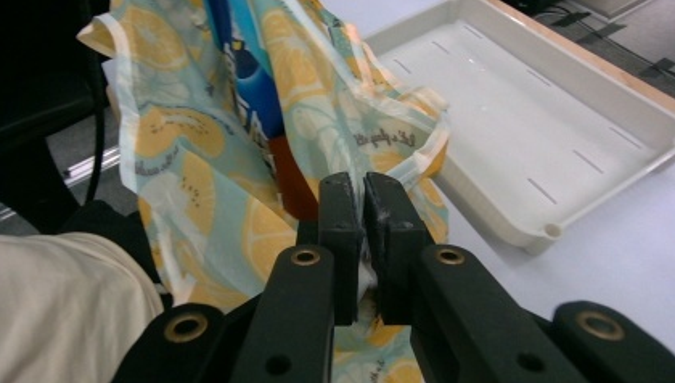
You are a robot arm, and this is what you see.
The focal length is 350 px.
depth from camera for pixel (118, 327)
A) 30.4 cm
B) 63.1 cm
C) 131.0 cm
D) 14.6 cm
A
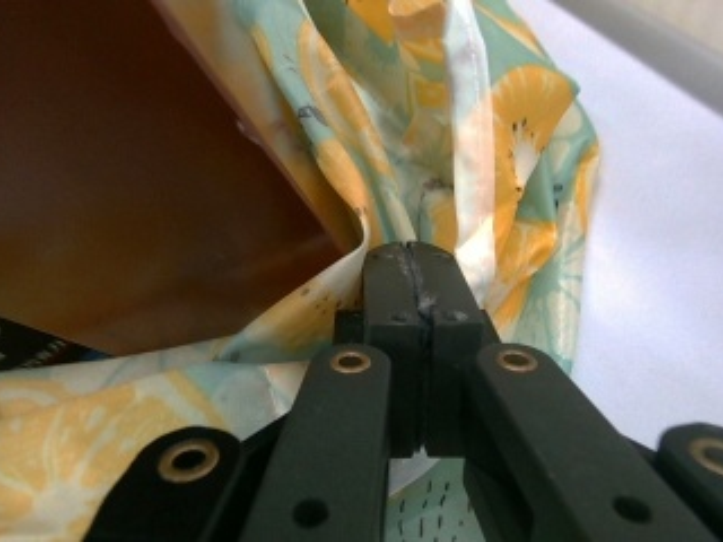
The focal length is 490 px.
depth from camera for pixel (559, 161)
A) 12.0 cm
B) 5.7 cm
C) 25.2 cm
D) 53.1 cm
A
